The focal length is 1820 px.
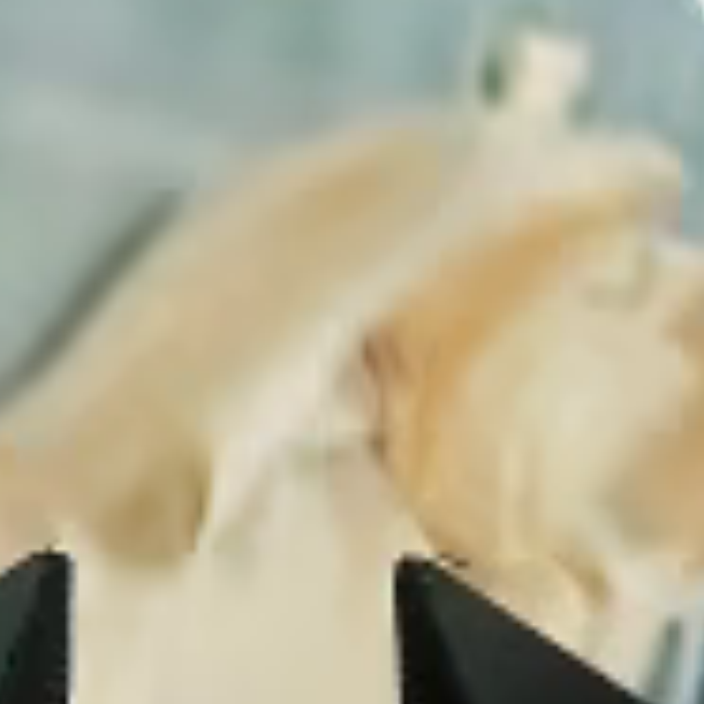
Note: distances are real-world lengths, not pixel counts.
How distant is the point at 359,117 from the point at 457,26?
0.067 metres

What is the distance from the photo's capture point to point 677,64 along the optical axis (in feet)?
2.415

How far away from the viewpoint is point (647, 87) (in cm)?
70.9

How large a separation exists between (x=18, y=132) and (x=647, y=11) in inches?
15.06

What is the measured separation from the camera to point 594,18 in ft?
2.128

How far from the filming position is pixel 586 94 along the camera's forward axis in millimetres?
653

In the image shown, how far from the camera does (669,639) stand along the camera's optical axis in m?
0.789

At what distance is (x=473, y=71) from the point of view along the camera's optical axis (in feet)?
1.853

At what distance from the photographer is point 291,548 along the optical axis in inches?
18.82

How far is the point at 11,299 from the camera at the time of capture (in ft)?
1.236

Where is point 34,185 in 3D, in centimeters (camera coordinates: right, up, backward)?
(-6.7, 3.5, -37.9)

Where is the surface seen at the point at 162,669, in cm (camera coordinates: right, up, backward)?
(-4.5, -7.6, -43.6)

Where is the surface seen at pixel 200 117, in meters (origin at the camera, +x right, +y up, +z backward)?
(-0.036, 0.056, -0.432)

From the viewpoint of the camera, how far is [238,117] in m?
0.447
